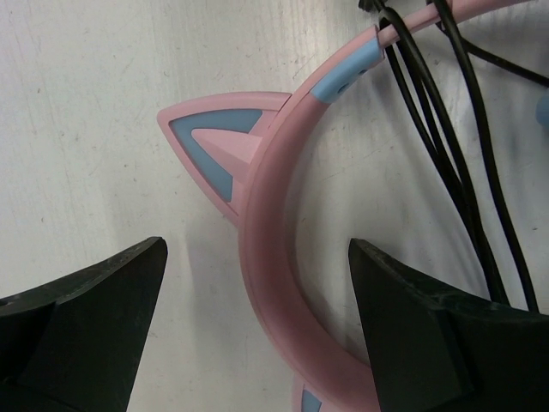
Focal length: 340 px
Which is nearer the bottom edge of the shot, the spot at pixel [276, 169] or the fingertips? the fingertips
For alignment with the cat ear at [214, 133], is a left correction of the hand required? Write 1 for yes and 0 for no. 1
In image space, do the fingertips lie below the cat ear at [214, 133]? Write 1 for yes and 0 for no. 1
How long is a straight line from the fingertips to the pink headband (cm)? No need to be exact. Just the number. 5
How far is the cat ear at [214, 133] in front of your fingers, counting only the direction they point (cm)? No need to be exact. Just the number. 2
